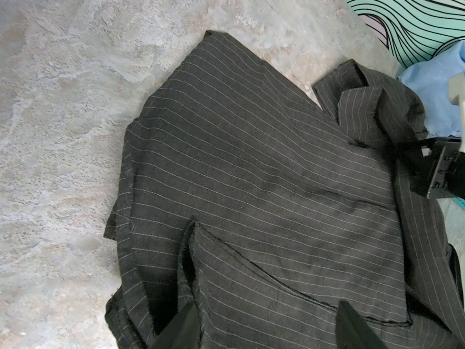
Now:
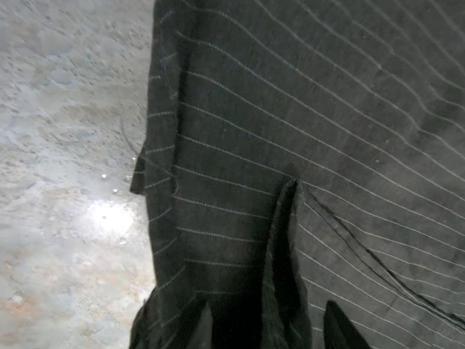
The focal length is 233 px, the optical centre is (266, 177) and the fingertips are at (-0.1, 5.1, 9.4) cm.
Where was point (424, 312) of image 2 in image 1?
[302, 301]
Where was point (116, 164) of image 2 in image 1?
[90, 226]
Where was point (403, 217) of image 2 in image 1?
[268, 239]
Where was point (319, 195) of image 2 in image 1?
[213, 231]
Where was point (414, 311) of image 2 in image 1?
[294, 301]
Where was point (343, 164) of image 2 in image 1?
[224, 212]
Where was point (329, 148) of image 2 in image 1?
[214, 204]
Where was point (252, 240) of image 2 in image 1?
[173, 254]
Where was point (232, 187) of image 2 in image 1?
[161, 225]
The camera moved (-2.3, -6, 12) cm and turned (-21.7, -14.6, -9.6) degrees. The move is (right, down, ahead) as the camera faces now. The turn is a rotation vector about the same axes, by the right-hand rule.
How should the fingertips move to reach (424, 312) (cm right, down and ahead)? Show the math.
Same point in image 1: (302, 301)
Lens distortion: small
Without the rotation = (302, 301) rotated by (21.7, 14.6, 9.6) degrees = (345, 215)
Parallax in y = 215 − 312 = -97 px
Pixels from centre = 215 − 177 = 38 px
Depth = (focal length × move down − pixels from centre × move ahead) ÷ parallax = (233 × (-6) − 38 × 12) ÷ (-97) = (-1398 − 456) ÷ (-97) = -1854 ÷ (-97) = 19.1 cm
Right of the camera ≈ 12.9 cm
Down from the camera ≈ 10.3 cm
Offset = (right, down, depth) − fingertips = (12.9, 10.3, 19.1) − (-0.1, 5.1, 9.4) = (13.0, 5.2, 9.7) cm
Is that point where the fingertips would close? no
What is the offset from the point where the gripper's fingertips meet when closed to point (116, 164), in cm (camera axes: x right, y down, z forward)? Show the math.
Same point in image 1: (90, 226)
Lens distortion: small
Without the rotation = (90, 226) rotated by (21.7, 14.6, 9.6) degrees = (170, 114)
Parallax in x = 170 − 116 = 54 px
Pixels from centre = 170 − 266 = -96 px
Depth = (focal length × move right − pixels from centre × move ahead) ÷ parallax = (233 × (-2.3) − (-96) × 12) ÷ 54 = (-535.9 − (-1152)) ÷ 54 = 616.1 ÷ 54 = 11.4 cm
Right of the camera = (x − centre x) × depth ÷ focal length = (116 − 266) × 11.4 ÷ 233 = -7.3 cm
Down from the camera = (y − centre y) × depth ÷ focal length = (164 − 177) × 11.4 ÷ 233 = -0.6 cm
Offset = (right, down, depth) − fingertips = (-7.3, -0.6, 11.4) − (-0.1, 5.1, 9.4) = (-7.2, -5.7, 2.0) cm
Is that point where the fingertips would close? no
